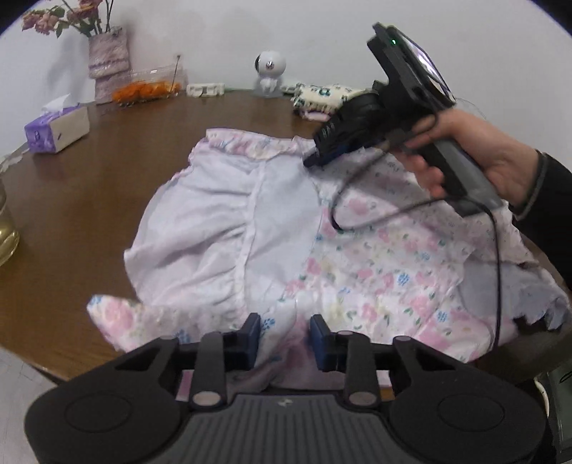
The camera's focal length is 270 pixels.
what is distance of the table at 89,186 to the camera Approximately 266 mm.
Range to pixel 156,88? Approximately 541 mm.
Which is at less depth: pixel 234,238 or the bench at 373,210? I can't find the bench in this picture.
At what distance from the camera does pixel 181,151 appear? Approximately 341 mm.
